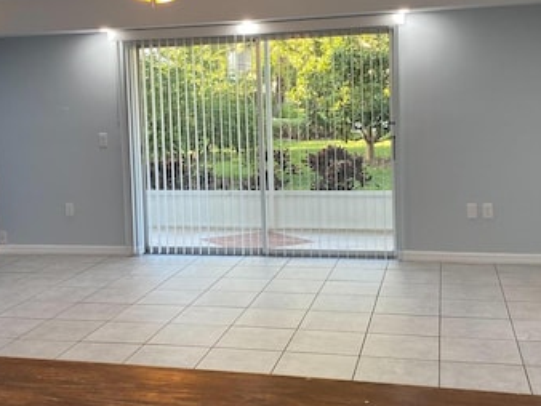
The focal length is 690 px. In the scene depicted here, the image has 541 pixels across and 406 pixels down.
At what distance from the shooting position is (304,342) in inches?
164

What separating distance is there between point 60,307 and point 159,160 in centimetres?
193

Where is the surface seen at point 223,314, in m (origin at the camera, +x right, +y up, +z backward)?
(-0.33, -0.75, -4.75)

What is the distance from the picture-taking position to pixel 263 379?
4.20 ft

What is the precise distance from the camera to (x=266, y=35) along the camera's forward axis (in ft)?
19.7

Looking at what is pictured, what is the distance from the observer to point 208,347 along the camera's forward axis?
4.12 metres

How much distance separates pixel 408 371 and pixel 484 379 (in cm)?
36

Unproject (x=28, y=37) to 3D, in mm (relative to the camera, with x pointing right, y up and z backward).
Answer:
(-2332, 1589, -6385)

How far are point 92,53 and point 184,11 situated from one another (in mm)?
1196

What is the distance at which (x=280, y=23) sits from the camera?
233 inches

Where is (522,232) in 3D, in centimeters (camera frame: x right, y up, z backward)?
(205, -23, -585)

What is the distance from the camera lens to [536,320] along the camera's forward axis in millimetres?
4490

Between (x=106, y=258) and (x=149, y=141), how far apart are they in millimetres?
1175

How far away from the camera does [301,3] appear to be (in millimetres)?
5460

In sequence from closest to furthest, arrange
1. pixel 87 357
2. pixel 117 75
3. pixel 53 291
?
pixel 87 357, pixel 53 291, pixel 117 75

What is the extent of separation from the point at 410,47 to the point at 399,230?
1.57 meters

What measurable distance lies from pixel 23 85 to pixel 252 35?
2.31 meters

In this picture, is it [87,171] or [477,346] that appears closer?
[477,346]

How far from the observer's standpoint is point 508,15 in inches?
220

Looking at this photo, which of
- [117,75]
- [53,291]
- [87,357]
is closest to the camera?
[87,357]

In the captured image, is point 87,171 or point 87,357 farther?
point 87,171

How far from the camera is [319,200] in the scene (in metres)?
6.16
